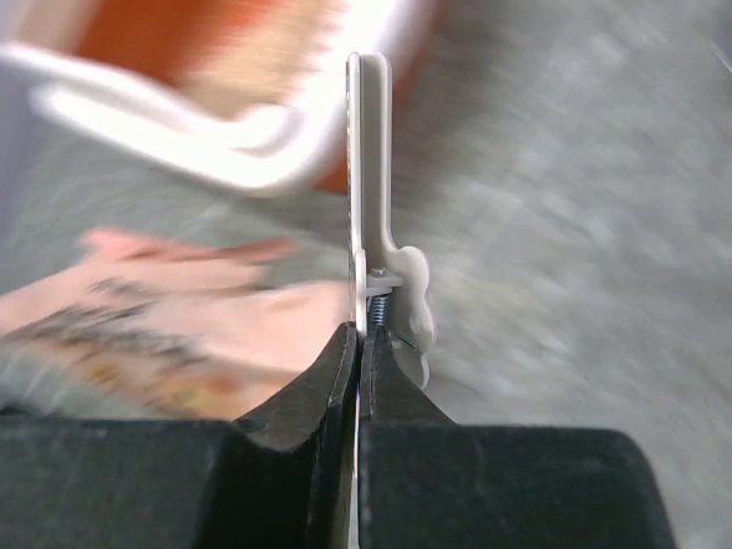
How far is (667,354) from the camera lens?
0.303m

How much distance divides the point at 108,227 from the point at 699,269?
60.1 centimetres

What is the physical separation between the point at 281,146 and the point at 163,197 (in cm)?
28.7

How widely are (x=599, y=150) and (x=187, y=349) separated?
1.014 ft

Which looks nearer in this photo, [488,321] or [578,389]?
[578,389]

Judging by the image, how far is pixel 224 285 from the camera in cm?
34.2

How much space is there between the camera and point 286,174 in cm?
33.4

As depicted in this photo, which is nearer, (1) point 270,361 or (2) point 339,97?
(1) point 270,361

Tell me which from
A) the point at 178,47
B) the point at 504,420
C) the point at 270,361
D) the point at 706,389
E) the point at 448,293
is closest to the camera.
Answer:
the point at 270,361

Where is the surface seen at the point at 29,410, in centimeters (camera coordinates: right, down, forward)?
(-40.2, 16.2, 59.1)

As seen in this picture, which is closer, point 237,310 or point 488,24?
point 237,310

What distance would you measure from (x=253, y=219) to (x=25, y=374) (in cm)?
37.5

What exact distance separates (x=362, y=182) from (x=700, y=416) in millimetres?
274

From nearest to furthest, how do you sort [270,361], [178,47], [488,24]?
[270,361] < [488,24] < [178,47]

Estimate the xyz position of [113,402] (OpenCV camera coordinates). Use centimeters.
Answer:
(-26.8, 13.7, 52.6)

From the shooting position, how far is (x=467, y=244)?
0.381m

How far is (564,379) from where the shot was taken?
32.8cm

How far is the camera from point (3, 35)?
1.476 feet

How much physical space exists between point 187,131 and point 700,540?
43.1 centimetres

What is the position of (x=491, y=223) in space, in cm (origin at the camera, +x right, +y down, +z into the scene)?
(9.7, -3.9, 37.5)

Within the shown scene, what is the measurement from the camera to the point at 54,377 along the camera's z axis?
58.2 centimetres

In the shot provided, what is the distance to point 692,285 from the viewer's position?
0.304 metres

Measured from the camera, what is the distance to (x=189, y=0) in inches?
22.54
